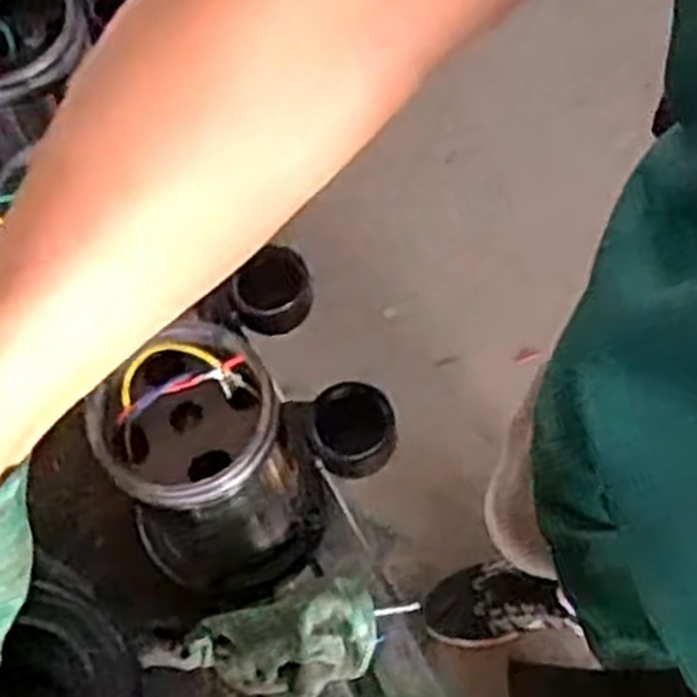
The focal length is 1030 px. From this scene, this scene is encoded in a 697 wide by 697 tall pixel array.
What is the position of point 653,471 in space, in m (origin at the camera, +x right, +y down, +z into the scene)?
(0.123, 0.050, 0.411)

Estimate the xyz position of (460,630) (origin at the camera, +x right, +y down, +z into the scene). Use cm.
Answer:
(14.8, 37.5, 133.7)

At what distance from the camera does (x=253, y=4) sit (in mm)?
353

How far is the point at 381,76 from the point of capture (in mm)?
380

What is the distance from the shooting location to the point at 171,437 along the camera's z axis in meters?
0.502

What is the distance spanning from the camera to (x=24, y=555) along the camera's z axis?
41.9cm

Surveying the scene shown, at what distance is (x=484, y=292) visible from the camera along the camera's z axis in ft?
5.199

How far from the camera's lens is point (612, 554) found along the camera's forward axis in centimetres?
47.7

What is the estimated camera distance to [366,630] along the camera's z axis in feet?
1.942

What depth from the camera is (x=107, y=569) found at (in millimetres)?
662

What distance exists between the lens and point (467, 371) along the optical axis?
155.2cm

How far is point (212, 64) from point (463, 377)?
121.3cm

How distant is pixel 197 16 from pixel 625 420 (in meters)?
0.234

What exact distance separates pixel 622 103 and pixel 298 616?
1.200 metres

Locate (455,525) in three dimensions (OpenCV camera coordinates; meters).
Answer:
(0.148, 0.246, 1.404)

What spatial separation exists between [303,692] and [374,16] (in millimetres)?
376

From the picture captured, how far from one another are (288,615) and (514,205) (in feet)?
3.673

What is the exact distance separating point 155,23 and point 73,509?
1.265 ft
